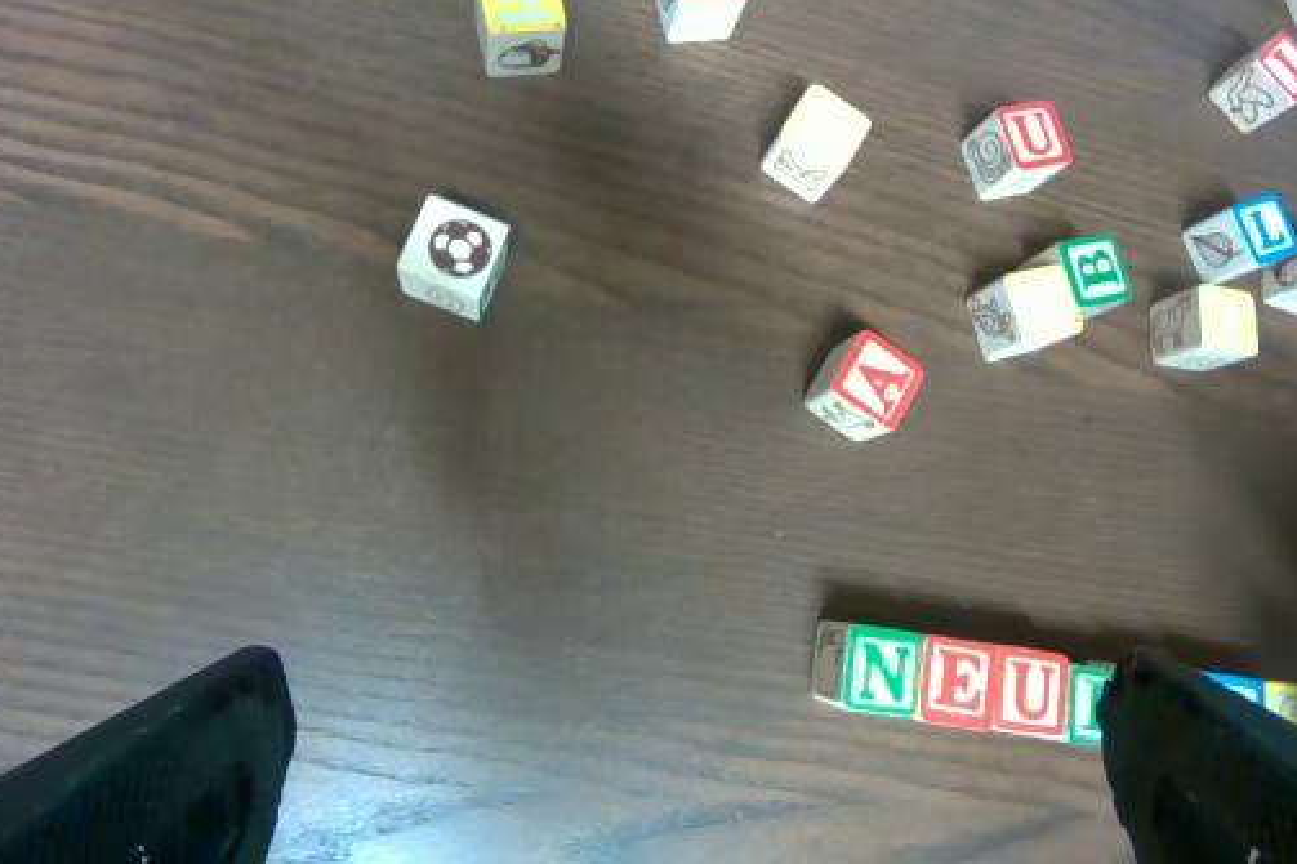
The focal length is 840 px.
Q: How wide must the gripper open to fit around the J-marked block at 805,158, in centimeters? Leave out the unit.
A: 2.9
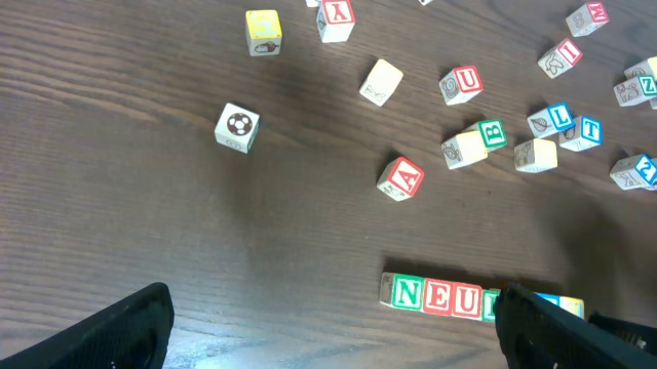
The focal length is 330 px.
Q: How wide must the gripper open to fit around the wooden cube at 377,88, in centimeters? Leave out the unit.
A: 2.9
